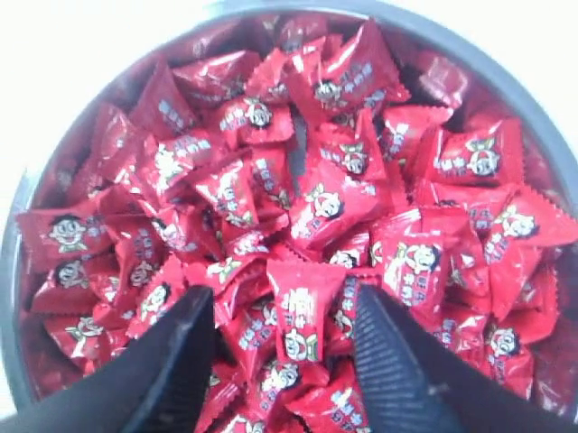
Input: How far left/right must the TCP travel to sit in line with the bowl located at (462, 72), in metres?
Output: 0.069 m to the right
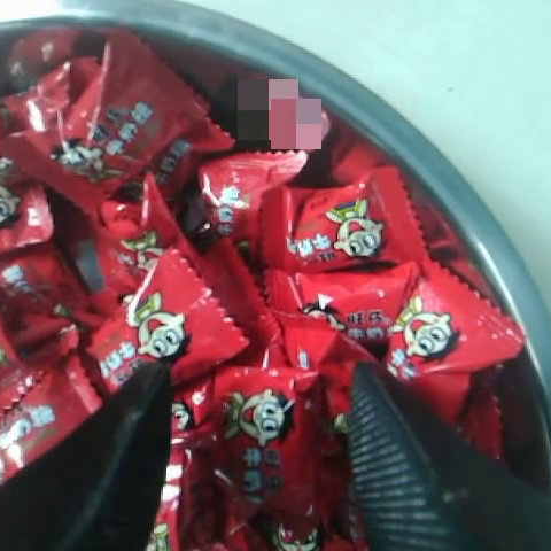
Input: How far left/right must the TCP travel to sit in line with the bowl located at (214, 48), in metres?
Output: 0.010 m to the left
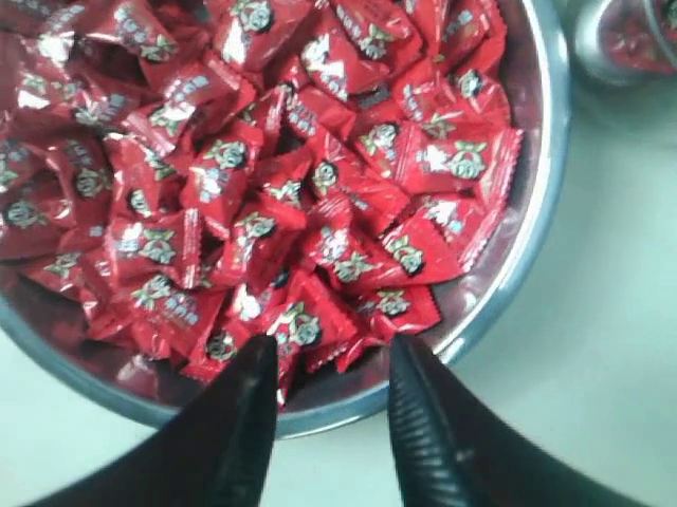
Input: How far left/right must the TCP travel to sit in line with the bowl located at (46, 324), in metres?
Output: 0.112 m to the left
